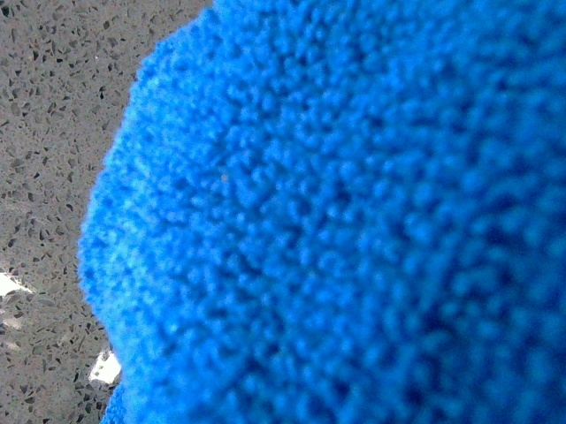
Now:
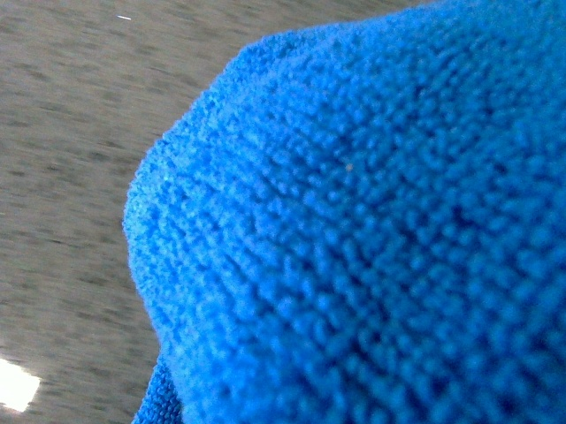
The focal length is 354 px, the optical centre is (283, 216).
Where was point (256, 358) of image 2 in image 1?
moved
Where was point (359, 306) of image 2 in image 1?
moved
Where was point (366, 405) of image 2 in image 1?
on the gripper
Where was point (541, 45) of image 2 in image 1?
out of view
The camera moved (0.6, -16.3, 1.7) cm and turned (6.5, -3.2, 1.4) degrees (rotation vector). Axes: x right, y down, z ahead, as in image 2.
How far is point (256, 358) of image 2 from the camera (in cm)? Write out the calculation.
Match in image 1: it moved, so can't triangulate
Estimated depth ≈ 6.3 cm
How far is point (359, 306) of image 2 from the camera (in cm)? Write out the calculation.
Match in image 1: it moved, so can't triangulate
Estimated depth ≈ 6.4 cm
